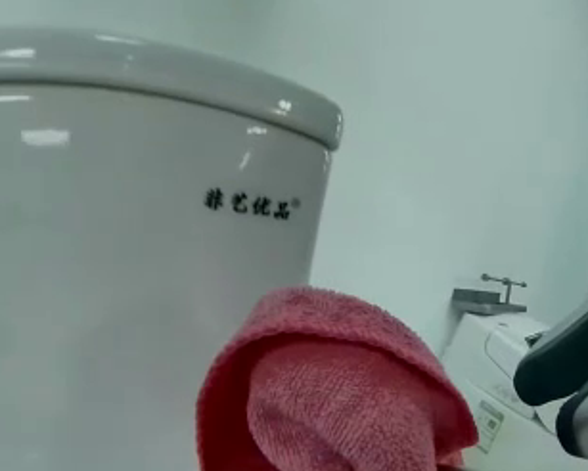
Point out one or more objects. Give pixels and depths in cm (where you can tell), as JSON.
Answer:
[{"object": "tank", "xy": [45, 219]}, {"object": "red cloth", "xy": [351, 448], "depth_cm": 5.9}]

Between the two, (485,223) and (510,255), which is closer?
(485,223)

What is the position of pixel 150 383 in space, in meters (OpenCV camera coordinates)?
(-0.079, 0.070, 0.138)

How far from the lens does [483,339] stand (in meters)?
0.47

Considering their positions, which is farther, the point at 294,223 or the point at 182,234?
the point at 294,223

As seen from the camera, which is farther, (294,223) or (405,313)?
(405,313)

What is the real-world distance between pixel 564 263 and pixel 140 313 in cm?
132.8

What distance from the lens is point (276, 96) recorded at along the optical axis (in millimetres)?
150

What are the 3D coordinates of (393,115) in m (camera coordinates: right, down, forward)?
(0.145, -0.196, 0.449)

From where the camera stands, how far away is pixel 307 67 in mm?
387

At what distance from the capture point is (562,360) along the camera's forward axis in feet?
0.28

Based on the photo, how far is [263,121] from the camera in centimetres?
15.1

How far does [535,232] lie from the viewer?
70.8cm

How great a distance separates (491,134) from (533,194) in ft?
0.98

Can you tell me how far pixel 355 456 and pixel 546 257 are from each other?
111.2 cm

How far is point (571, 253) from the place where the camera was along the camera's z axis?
0.85m

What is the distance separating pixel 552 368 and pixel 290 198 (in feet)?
0.52

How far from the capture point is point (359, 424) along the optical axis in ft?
0.20
